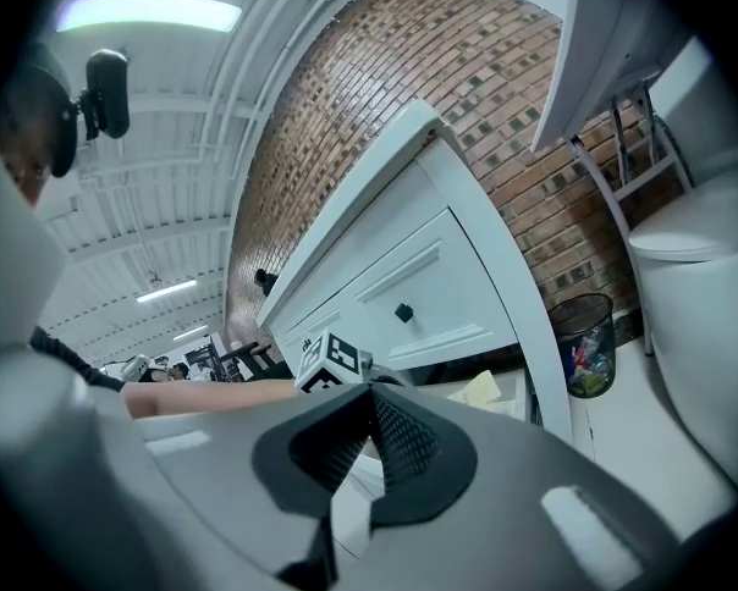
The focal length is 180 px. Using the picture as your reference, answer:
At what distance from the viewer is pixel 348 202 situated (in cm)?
29.5

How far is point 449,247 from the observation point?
251 millimetres

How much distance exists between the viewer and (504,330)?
0.231m

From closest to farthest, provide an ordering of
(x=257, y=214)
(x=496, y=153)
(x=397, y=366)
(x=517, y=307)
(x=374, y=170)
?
(x=517, y=307), (x=374, y=170), (x=397, y=366), (x=496, y=153), (x=257, y=214)

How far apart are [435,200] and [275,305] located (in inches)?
24.45

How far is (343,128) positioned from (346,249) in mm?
918

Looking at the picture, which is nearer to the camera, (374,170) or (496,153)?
(374,170)

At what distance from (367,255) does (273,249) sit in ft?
5.287

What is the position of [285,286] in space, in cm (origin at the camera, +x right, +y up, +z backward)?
(-25.1, 2.7, -52.6)

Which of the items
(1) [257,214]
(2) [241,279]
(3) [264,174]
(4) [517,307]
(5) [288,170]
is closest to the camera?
(4) [517,307]

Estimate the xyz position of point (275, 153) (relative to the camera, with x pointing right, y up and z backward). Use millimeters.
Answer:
(-793, 1205, -1237)

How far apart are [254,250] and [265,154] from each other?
3.488ft

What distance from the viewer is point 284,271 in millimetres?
508

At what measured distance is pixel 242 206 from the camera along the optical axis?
1941 mm

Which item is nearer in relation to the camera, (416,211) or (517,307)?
(517,307)

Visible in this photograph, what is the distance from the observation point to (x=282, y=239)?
4.820 feet

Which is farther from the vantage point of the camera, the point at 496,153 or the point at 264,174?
the point at 264,174

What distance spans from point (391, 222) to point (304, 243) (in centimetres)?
21.6

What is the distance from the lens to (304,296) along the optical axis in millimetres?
544

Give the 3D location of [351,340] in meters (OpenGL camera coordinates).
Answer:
(-0.045, -0.114, -0.461)

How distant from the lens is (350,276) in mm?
400

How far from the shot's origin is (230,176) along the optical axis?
1.813 m

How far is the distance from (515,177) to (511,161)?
60mm
